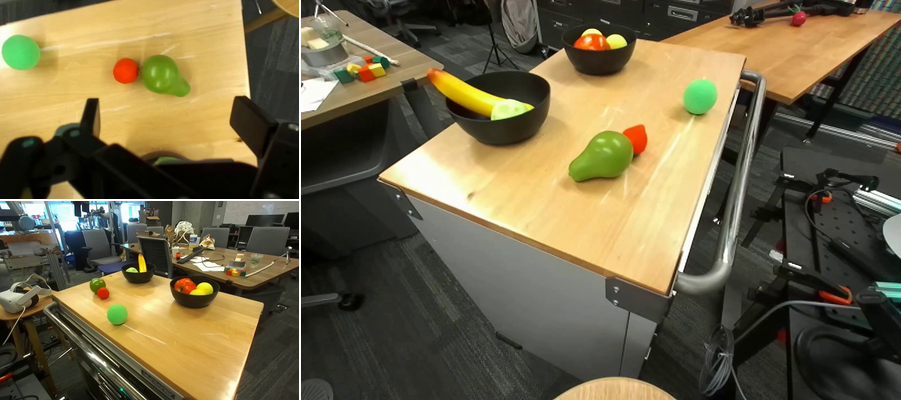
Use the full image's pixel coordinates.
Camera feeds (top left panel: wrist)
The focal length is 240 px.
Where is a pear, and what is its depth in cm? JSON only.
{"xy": [161, 75], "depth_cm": 38.7}
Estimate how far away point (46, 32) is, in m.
0.44
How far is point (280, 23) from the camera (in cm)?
126.5
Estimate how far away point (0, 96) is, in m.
0.47
